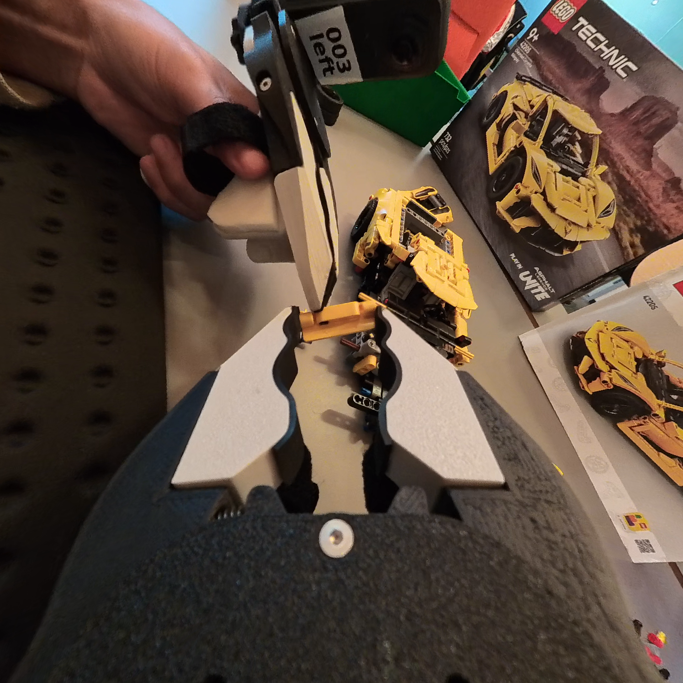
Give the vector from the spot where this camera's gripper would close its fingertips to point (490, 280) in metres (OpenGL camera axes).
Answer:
(0.235, 0.080, -0.297)

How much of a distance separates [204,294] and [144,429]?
9.7cm

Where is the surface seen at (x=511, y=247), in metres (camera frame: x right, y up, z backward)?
(0.285, 0.159, -0.481)

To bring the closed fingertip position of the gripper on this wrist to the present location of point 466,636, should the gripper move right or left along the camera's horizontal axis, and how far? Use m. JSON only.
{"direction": "right", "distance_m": 0.018}

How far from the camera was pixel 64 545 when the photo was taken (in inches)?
4.06

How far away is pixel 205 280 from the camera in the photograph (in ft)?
0.663

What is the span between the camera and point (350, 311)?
14.7cm

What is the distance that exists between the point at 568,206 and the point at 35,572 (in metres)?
0.607

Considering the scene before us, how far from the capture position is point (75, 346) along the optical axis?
0.429 feet

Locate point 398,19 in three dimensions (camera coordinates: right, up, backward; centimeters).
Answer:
(2.9, 16.6, -14.7)

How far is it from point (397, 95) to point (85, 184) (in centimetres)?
50.1

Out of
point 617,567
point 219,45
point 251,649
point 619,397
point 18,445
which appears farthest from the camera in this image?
point 219,45

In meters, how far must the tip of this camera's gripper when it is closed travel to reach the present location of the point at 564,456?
0.345

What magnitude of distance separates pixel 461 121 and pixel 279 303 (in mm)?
546

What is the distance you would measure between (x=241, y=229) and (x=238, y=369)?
0.084 meters

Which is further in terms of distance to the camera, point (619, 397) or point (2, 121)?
point (619, 397)

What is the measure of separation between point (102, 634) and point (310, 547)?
0.030 meters

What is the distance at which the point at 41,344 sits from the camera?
12.5cm

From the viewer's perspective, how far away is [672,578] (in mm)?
325

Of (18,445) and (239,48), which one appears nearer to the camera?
(18,445)

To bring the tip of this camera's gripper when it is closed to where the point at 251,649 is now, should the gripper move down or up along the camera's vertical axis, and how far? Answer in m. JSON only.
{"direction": "down", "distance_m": 0.057}

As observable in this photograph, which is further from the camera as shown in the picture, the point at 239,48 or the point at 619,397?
the point at 619,397

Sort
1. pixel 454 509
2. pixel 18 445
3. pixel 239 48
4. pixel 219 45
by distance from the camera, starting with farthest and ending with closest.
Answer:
pixel 219 45, pixel 239 48, pixel 18 445, pixel 454 509

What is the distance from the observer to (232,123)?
0.436 ft

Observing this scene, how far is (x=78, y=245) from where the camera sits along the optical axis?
0.495 ft

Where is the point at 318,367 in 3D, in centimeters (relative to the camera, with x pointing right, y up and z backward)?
(-1.7, -2.0, -21.7)

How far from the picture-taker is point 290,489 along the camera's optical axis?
167 millimetres
